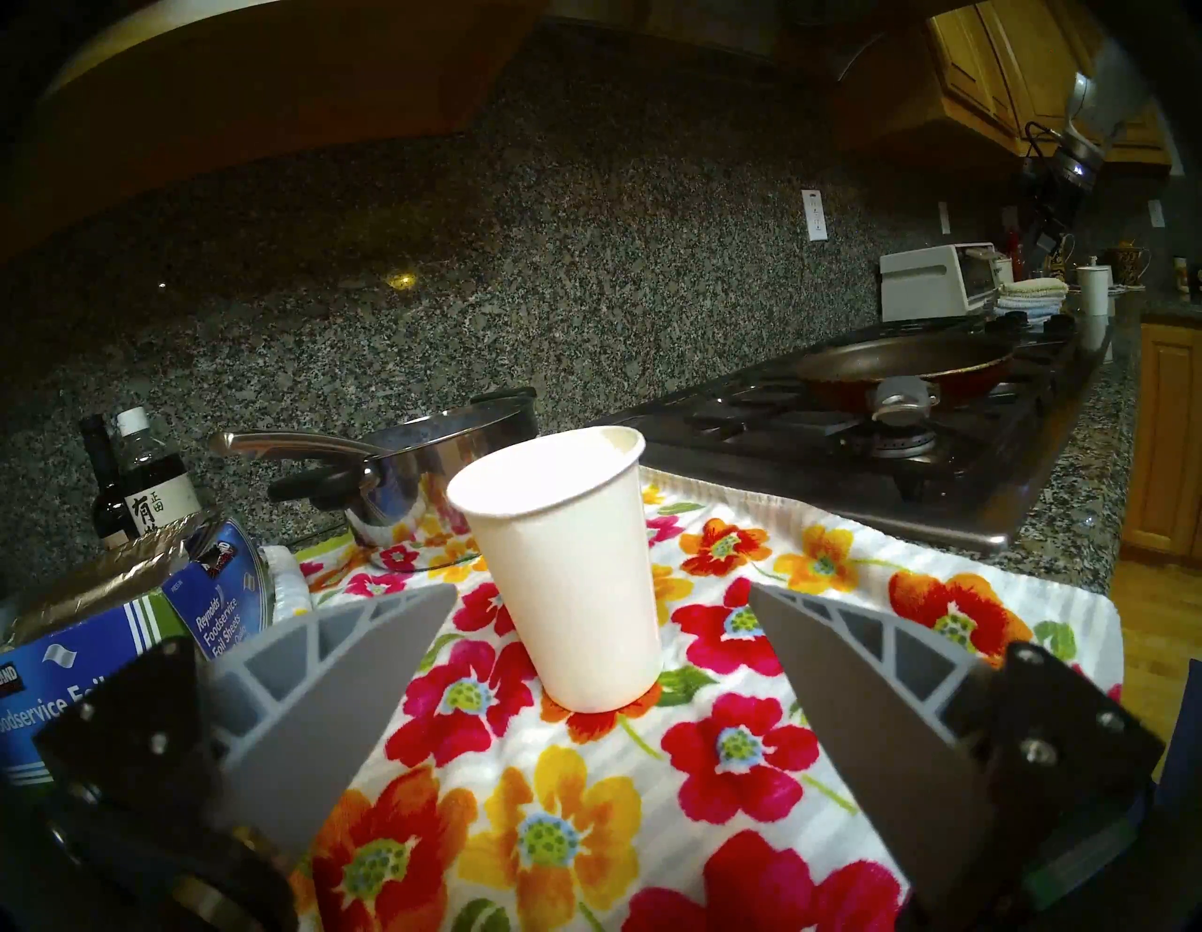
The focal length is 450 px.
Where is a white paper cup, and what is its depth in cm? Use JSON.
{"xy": [552, 506], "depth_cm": 14.8}
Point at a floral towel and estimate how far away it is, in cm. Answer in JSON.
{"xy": [695, 807], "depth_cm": 13.8}
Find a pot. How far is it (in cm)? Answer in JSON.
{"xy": [386, 480], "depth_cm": 33.4}
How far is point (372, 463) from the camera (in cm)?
32.6
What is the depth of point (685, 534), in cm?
32.5
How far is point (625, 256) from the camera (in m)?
0.716
